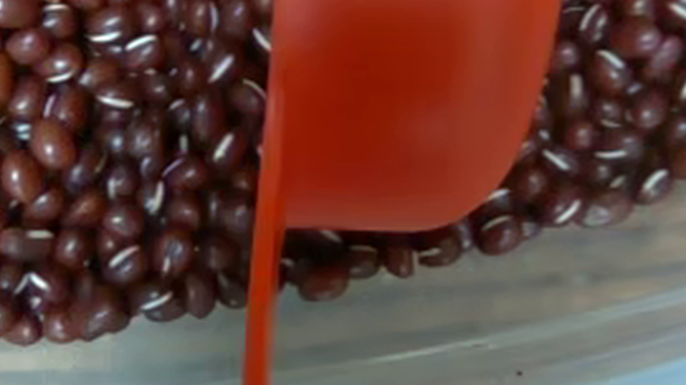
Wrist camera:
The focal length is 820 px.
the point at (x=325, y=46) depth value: 8.7 centimeters
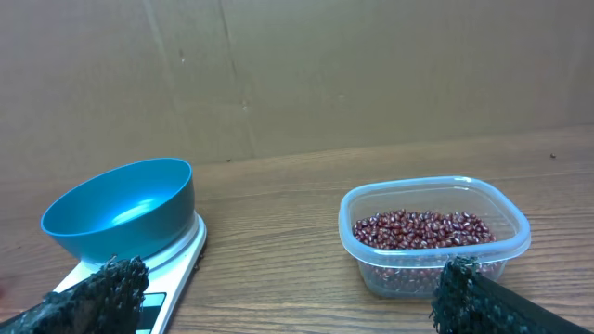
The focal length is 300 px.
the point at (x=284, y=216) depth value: 44.0 centimeters
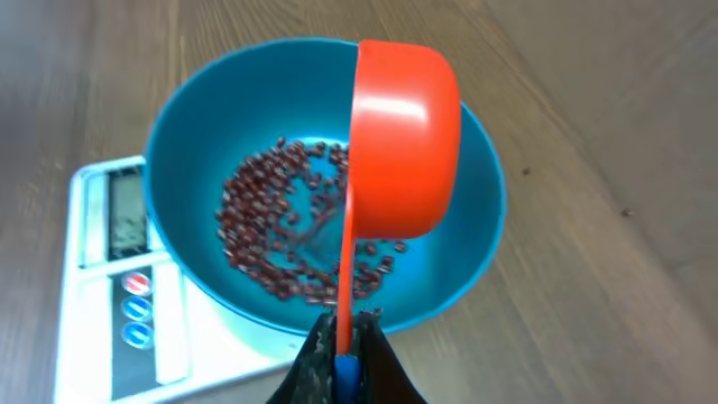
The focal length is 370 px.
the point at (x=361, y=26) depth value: 40.4 centimeters
